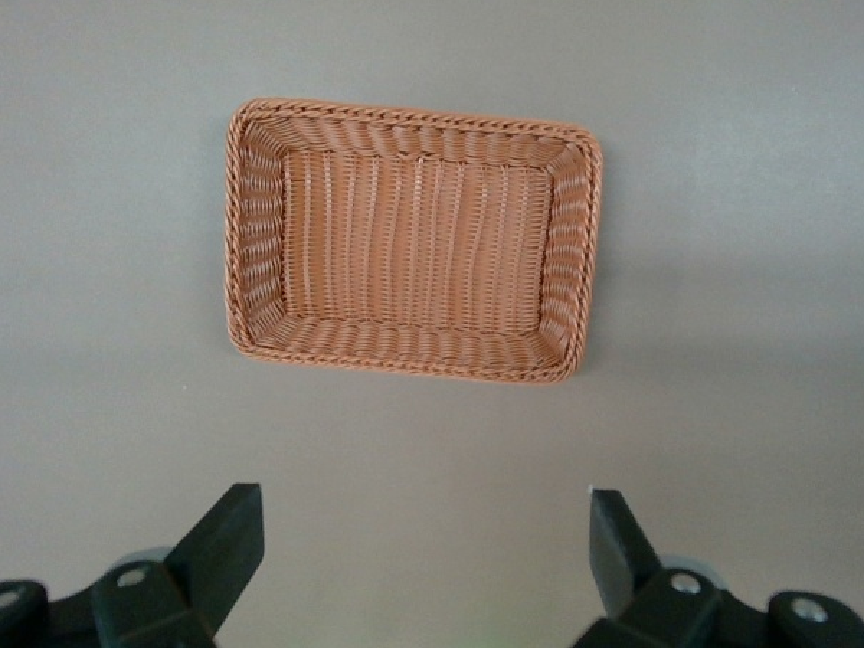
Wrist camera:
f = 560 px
the basket at pixel <405, 241> lateral offset from jaws = Left by 0.049 metres.
the basket at pixel <405, 241> approach-axis distance ahead of gripper = 0.420 metres.
required vertical gripper shift to the basket at pixel <405, 241>, wrist frame = Up by 0.095 metres.
